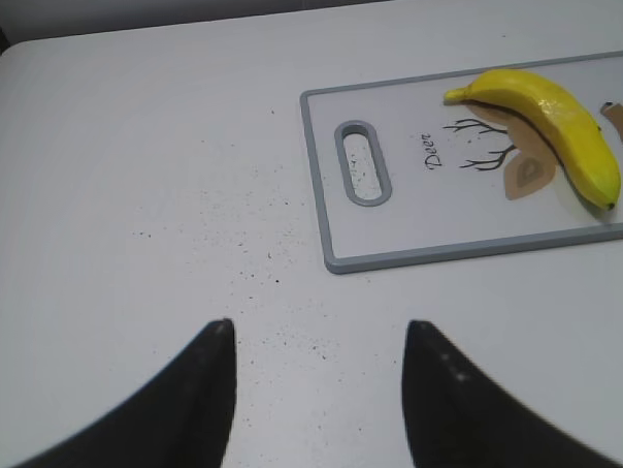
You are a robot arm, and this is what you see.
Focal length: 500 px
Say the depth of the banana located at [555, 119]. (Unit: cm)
About 44.2 cm.
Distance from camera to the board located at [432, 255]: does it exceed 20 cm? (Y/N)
Y.
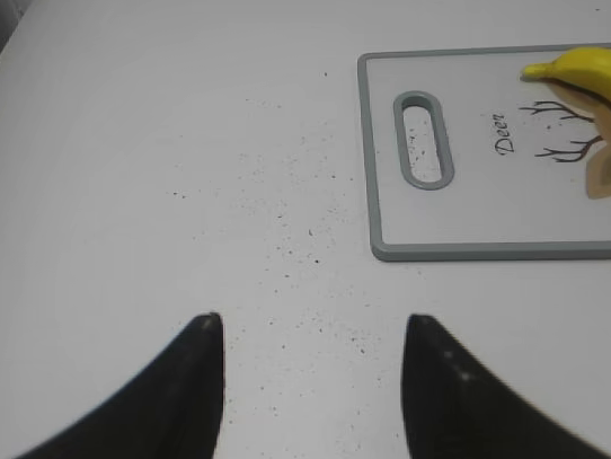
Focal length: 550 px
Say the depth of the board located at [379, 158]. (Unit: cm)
About 44.8 cm.
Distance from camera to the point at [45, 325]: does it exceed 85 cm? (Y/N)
N.
